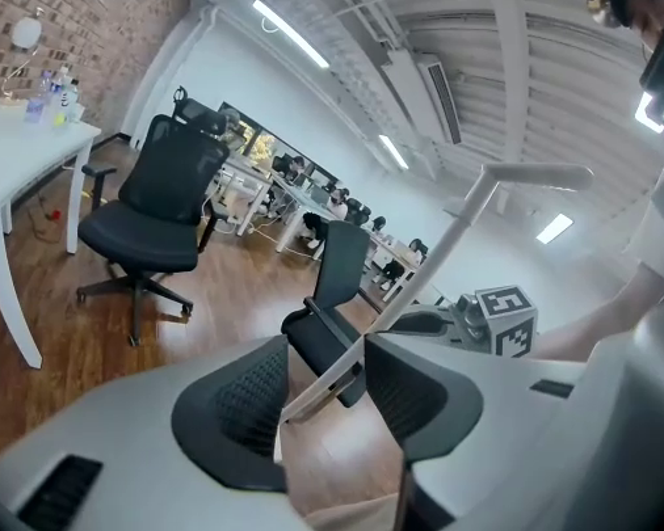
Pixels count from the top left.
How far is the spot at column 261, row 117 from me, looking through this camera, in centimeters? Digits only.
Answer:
296.4
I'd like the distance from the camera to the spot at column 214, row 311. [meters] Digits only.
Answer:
1.223
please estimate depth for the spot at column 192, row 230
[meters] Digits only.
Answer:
0.911
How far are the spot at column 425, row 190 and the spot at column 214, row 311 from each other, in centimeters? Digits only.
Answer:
494.6
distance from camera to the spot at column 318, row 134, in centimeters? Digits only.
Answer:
383.0
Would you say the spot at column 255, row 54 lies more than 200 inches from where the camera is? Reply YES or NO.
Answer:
NO.
